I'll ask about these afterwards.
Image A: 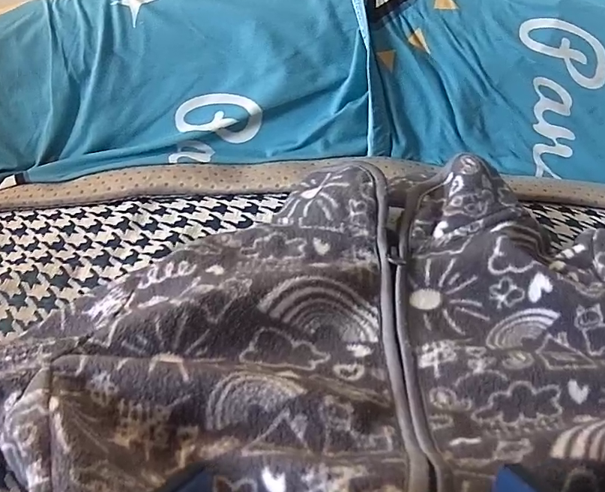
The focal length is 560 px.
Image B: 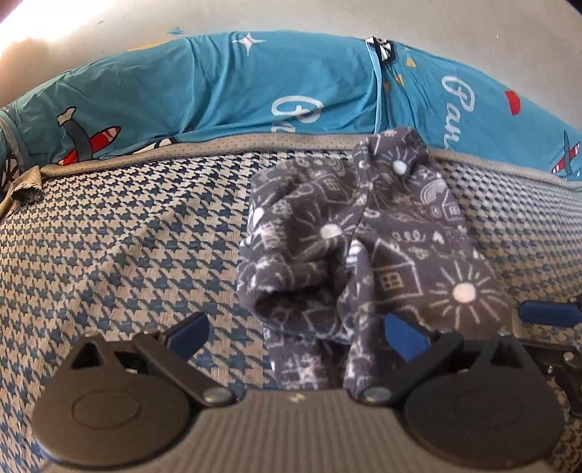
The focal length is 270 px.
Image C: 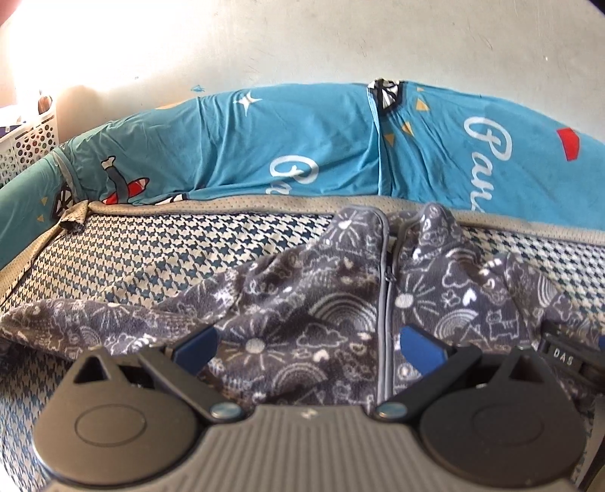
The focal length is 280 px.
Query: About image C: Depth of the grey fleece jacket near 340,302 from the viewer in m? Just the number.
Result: 0.253
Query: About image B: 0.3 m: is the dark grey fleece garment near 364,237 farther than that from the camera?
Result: No.
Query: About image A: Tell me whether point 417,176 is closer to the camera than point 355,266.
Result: No.
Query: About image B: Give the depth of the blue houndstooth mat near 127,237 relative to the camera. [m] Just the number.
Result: 0.240
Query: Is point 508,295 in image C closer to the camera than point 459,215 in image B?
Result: Yes.
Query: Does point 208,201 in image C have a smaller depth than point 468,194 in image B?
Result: No.
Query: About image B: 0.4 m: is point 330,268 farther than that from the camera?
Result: No.
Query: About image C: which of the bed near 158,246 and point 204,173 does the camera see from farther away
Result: point 204,173
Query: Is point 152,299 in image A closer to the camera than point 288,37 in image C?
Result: Yes.
